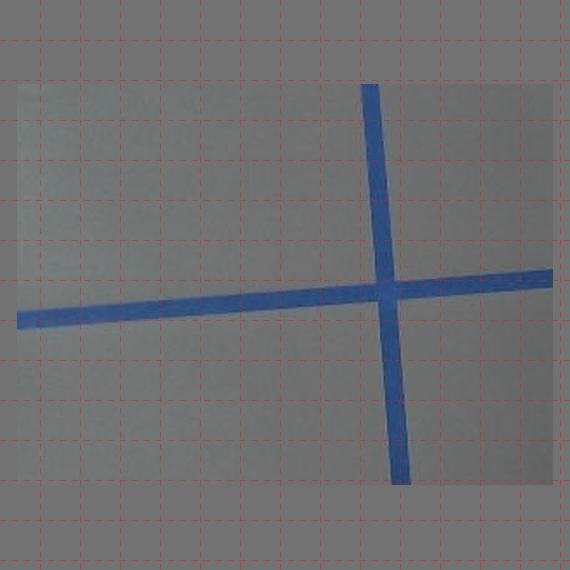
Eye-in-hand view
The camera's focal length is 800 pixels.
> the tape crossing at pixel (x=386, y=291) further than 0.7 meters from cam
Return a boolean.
False
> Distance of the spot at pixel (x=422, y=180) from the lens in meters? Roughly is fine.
0.43
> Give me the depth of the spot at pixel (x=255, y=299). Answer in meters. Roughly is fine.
0.43
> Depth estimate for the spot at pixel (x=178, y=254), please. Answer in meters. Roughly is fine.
0.44
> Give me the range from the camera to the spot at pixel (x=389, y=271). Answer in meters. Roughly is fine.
0.42
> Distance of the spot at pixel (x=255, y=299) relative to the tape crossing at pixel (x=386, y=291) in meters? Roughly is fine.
0.07
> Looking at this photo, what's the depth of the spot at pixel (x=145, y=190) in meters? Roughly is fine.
0.45
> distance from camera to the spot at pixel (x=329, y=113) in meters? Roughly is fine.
0.44
